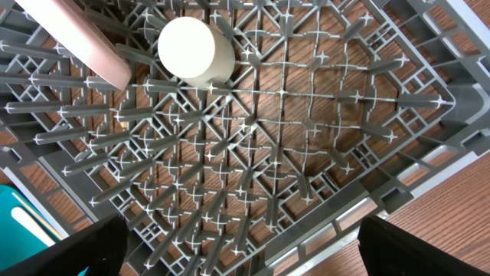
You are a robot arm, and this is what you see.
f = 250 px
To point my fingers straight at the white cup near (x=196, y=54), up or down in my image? up
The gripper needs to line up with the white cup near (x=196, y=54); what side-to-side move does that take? left 4.6 cm
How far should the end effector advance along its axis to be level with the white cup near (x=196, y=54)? roughly 17.8 cm
